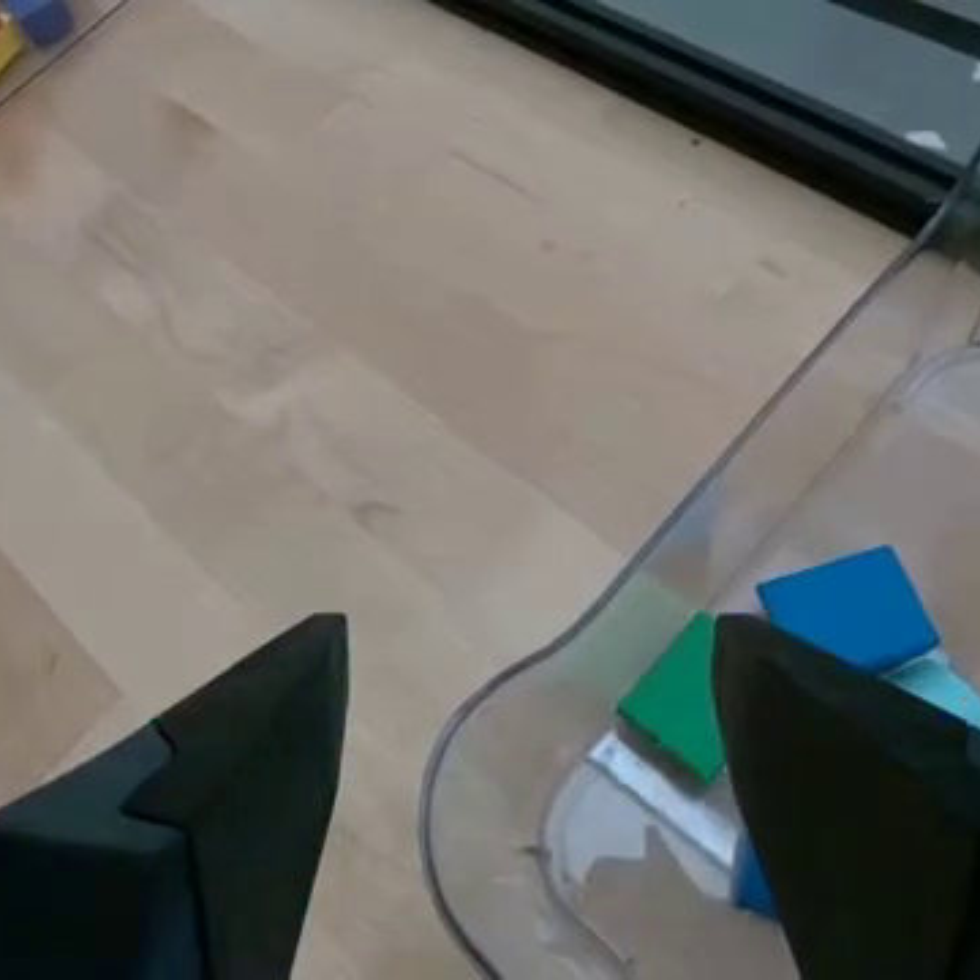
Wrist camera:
### Left or right: which way does the green block located at (671, 703) travel to reach the blue block located at (845, 602) in this shot?
Right.

### Would the gripper fingertips overshoot the green block located at (671, 703) given a forward move of 0.054 meters?
Nope.

### As seen in this image, should the gripper go up or down to move away from the green block located at (671, 703)?
Up.

